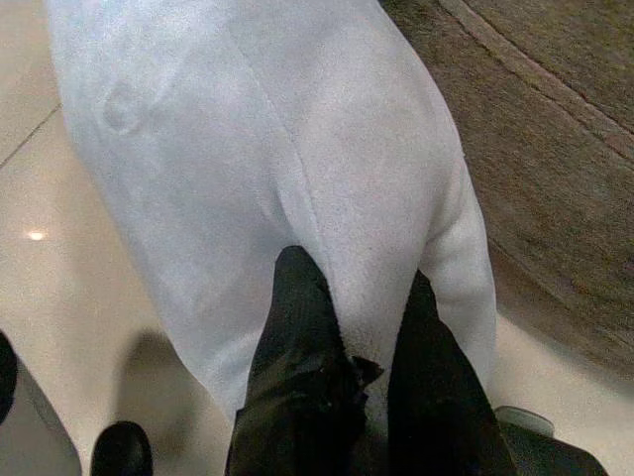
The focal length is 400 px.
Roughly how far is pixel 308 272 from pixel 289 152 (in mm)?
24

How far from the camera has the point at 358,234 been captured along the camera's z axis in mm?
65

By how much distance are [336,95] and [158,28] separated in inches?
2.35

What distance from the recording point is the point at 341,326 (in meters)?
0.060

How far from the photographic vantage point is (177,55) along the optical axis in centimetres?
10.2

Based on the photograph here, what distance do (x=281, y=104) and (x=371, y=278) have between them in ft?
0.135

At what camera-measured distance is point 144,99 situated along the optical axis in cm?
11.4

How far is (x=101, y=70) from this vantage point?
0.424 feet

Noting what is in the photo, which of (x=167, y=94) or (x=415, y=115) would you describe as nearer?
(x=415, y=115)

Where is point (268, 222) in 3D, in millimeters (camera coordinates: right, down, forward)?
(-12, -3, 92)

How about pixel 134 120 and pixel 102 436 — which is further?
pixel 102 436

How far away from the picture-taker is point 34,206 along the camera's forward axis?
56.0 centimetres

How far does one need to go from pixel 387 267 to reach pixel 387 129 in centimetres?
2.9

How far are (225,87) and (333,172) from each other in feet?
0.128

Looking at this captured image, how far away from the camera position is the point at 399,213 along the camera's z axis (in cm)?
6.9

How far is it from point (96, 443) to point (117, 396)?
0.056 m

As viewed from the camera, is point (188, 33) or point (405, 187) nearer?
point (405, 187)

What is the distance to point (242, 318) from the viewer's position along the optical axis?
111mm

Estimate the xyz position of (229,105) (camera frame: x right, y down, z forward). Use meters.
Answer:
(-0.021, -0.030, 0.091)

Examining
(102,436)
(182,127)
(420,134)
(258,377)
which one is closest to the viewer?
(258,377)

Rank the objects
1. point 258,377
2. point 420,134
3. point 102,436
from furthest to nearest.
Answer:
point 102,436 > point 420,134 > point 258,377

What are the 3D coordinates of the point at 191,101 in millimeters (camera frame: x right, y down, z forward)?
(-32, -34, 101)

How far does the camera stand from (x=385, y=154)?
74 millimetres
